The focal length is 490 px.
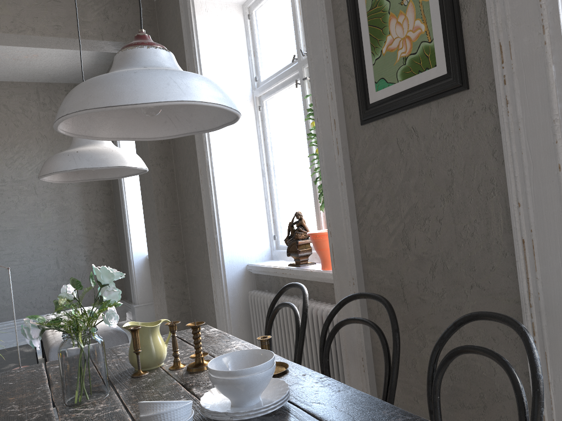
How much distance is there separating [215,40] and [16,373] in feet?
7.93

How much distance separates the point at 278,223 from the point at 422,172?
75.7 inches

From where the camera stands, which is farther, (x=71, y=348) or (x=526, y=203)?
(x=71, y=348)

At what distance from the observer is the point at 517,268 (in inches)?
52.6

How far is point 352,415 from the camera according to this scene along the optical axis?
3.87 feet

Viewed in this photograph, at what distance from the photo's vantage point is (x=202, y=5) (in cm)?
337

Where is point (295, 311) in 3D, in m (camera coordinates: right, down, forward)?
(-0.03, 0.43, 2.06)

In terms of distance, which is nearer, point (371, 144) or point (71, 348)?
point (71, 348)

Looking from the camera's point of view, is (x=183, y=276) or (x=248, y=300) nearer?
(x=248, y=300)

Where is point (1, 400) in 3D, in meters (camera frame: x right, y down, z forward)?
(-0.99, 0.63, 1.60)

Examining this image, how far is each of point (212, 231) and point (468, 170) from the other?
224cm

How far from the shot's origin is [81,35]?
12.5 feet

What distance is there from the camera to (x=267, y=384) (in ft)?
4.13

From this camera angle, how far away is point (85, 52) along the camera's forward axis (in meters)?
5.53

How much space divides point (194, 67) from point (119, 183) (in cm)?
319

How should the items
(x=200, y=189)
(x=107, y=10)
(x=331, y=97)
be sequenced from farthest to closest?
(x=107, y=10), (x=200, y=189), (x=331, y=97)

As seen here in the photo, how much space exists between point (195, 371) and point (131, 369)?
0.96 ft

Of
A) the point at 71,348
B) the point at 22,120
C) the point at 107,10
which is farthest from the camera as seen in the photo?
the point at 22,120

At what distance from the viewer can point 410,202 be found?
5.64 feet

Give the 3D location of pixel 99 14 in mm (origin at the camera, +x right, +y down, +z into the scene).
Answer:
(-1623, -1569, 3888)

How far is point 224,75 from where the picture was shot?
3419 millimetres

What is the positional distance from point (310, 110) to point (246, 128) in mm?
943

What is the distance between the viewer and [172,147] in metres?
4.12
